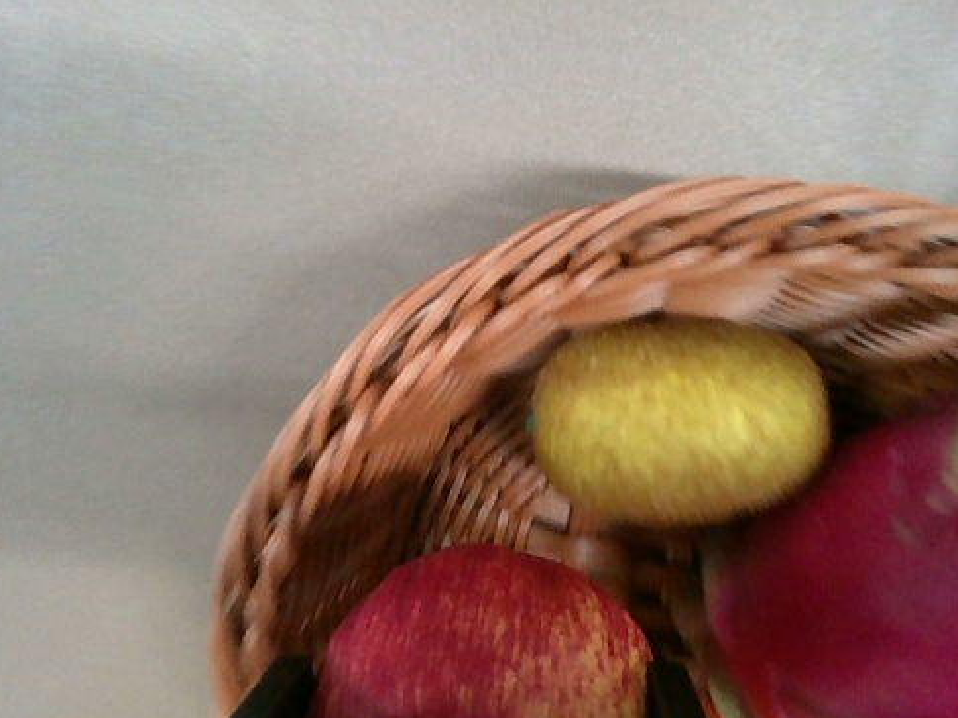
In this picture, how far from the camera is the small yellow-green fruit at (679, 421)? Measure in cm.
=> 15.5cm
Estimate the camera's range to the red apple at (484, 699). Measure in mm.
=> 131mm
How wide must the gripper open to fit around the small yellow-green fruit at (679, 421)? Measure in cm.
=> 4.5cm
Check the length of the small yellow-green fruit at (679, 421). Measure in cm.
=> 6.7cm
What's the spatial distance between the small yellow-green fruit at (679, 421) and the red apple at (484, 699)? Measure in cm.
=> 6.6cm
